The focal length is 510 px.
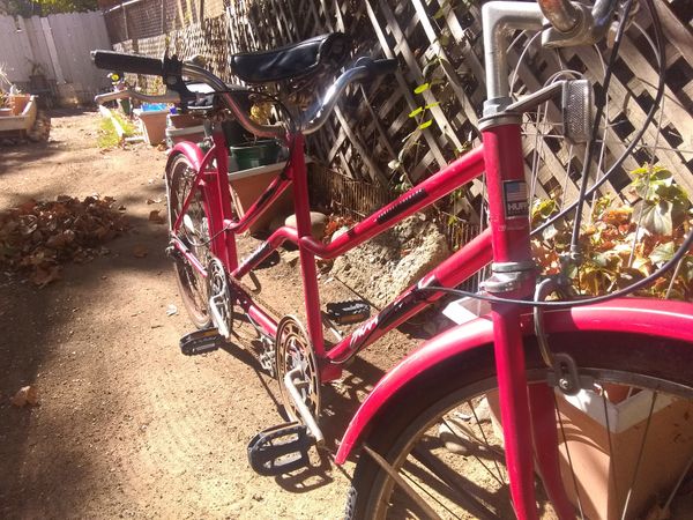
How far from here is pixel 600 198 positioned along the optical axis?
2.02m

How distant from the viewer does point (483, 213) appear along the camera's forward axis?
7.73 feet

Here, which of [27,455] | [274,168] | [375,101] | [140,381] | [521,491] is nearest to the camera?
[521,491]

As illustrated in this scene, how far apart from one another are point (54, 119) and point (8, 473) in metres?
11.6

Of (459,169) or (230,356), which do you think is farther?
(230,356)

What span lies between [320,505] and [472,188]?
1685 mm

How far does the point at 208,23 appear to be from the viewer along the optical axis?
7.12 metres

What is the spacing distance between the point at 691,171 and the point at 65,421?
8.90 ft

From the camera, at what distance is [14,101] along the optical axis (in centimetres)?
925

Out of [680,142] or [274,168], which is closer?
[680,142]

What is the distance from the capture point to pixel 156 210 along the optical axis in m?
4.88

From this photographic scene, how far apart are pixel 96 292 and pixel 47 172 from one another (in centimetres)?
396

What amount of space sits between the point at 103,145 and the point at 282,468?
7.43 m

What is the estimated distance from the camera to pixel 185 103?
61.0 inches

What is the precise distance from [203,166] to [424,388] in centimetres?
162

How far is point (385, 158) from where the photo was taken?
133 inches

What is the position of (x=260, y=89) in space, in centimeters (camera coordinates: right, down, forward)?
(-29, -57, 172)

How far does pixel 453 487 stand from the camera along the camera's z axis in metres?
1.32

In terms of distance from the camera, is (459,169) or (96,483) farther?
(96,483)

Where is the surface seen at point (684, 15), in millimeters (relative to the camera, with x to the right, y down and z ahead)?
(1136, -821, 1731)

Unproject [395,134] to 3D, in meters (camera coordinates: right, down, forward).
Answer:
(0.31, -0.78, 3.21)

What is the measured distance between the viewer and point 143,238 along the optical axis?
4.40 metres

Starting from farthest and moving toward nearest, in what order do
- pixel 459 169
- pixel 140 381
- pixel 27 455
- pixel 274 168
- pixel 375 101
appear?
pixel 274 168 > pixel 375 101 > pixel 140 381 > pixel 27 455 > pixel 459 169
